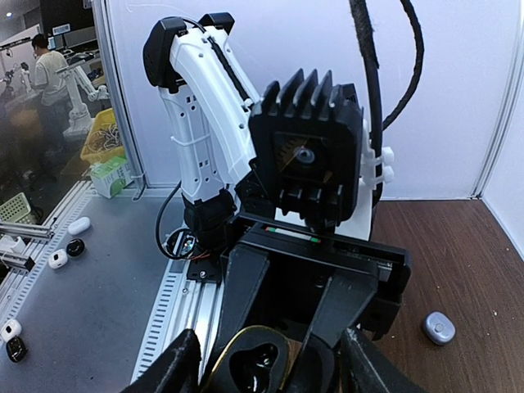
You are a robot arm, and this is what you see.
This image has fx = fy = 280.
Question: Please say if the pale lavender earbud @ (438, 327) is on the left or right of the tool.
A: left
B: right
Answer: B

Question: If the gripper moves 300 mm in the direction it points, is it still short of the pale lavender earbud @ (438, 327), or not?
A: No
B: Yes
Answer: A

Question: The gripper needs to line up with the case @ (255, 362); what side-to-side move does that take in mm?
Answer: Left: 5 mm

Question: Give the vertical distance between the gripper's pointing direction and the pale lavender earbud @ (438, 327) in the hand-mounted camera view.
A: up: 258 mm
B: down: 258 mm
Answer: B

